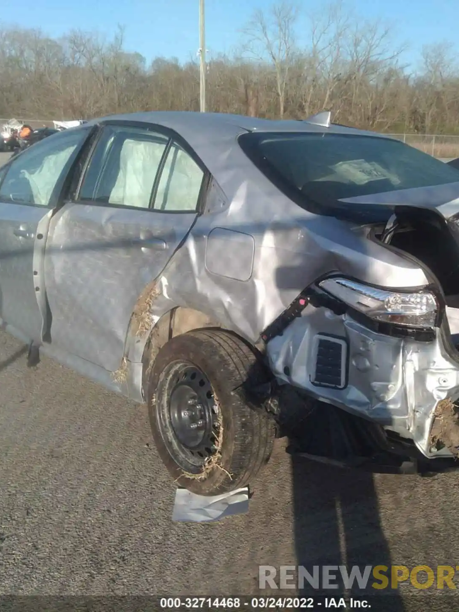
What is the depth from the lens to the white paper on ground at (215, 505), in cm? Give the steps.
Opposite edges: (173, 506), (249, 504)
True size parallel to the image plane ≈ 34.9 cm
Size in pixels = √((249 − 173)² + (506 − 504)²) = 76 px
Focal length ≈ 670 px
Distance from the camera = focal length × true size ÷ size in pixels = 670 × 34.9 ÷ 76 = 307.7 cm
